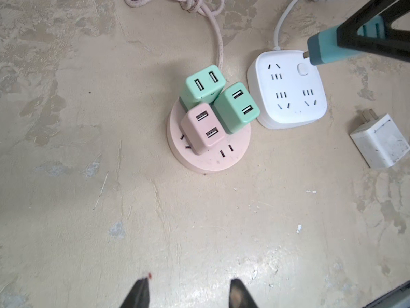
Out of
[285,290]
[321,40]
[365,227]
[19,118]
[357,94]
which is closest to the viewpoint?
[321,40]

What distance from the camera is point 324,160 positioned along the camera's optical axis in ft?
1.121

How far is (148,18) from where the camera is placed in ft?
0.993

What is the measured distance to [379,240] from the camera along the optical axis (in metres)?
0.344

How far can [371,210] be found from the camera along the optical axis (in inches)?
13.74

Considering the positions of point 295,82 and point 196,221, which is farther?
point 295,82

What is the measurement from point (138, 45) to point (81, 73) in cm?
8.1

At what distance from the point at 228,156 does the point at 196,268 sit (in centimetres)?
12.5

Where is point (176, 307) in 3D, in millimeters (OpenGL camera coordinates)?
(-32, -153, -259)

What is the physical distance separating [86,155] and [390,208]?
1.390ft

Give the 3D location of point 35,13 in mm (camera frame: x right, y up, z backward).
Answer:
(-214, 167, -263)

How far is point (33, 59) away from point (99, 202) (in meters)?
0.180

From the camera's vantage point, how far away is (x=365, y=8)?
16.8 centimetres

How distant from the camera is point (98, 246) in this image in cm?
24.6

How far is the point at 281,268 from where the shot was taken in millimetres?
298

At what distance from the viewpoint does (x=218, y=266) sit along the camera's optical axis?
10.93 inches

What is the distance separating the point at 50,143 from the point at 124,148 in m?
0.080

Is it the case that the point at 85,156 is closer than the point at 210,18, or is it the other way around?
the point at 85,156

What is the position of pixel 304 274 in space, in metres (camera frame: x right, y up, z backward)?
(0.122, -0.138, -0.305)

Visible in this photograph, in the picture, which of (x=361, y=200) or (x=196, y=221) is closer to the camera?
(x=196, y=221)

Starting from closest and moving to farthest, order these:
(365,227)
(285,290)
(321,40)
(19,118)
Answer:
(321,40)
(19,118)
(285,290)
(365,227)

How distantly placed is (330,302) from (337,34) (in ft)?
0.955

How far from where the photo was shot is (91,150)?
25.8cm
